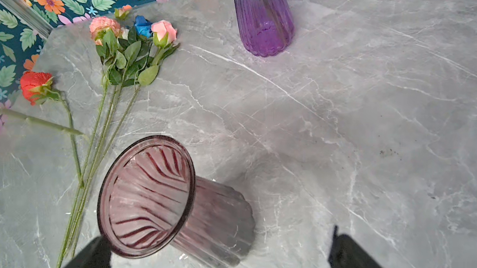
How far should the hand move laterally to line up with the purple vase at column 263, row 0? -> Right: 77 millimetres.
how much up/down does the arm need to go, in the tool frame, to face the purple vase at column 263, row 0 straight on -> Up: 26 millimetres.
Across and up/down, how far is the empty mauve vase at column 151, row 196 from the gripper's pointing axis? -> Left: 67 millimetres, down: 121 millimetres.
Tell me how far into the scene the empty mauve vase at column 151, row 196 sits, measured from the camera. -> Around 271 millimetres.
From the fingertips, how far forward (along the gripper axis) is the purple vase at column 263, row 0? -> Around 389 millimetres.
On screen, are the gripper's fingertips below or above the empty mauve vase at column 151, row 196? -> Below.
